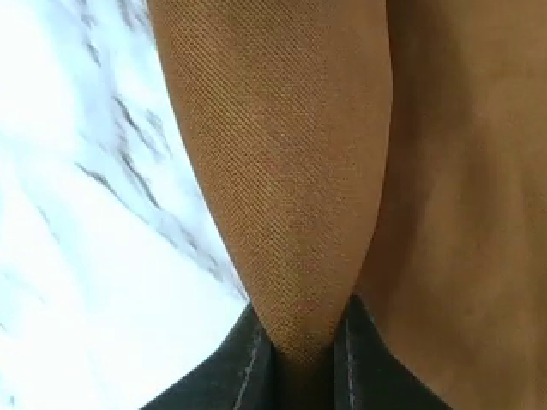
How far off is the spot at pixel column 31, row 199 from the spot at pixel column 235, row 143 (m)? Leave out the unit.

0.106

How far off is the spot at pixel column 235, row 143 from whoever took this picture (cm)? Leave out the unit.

11.6

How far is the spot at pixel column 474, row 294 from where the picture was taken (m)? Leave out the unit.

0.154

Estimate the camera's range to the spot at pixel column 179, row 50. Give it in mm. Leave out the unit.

116

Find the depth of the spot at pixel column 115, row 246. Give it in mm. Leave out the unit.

193

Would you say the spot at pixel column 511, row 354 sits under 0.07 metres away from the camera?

no

